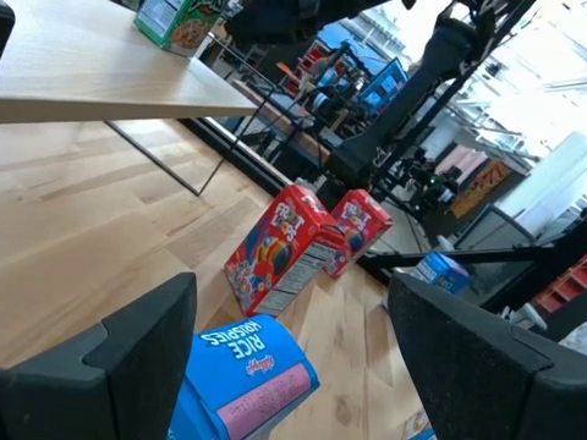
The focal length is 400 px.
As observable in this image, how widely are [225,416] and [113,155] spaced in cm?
43.4

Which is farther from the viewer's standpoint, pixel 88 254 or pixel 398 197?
pixel 398 197

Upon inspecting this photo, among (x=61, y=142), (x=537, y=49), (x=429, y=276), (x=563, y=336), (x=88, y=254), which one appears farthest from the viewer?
(x=537, y=49)

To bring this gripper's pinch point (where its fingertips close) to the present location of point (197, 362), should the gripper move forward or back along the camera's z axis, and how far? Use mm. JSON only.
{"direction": "forward", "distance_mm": 21}

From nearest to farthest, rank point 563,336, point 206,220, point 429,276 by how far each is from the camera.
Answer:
point 206,220
point 429,276
point 563,336

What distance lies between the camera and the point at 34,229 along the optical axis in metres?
0.30

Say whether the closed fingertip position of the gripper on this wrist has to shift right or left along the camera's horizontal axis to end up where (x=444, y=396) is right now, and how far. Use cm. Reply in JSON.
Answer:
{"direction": "right", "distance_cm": 3.0}

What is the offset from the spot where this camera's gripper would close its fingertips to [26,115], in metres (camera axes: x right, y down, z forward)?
(-0.111, -0.063, 0.043)

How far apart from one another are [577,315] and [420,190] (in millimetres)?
2365

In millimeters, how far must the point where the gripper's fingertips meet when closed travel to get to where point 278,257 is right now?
274

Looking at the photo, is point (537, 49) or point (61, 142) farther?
point (537, 49)

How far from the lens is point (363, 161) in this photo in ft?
2.28

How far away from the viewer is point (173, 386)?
8.5cm

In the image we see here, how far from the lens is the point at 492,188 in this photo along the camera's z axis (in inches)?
161.85

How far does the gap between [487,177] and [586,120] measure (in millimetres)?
1143

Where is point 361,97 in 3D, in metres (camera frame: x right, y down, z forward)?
(0.350, -0.643, 2.111)

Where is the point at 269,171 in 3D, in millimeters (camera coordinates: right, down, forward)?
(-51, -99, 816)

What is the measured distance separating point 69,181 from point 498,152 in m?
4.58

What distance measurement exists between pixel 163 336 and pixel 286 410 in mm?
90

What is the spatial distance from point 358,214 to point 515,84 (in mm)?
4541

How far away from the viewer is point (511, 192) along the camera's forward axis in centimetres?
432.2

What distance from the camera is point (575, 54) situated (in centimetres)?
409.0

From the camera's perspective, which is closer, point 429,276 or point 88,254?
point 88,254

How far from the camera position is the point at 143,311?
77 mm

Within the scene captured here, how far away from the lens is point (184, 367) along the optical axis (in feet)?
0.31

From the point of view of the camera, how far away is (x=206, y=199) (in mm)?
551

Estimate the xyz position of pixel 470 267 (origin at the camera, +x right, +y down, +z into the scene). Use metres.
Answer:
(0.325, 0.087, 0.758)
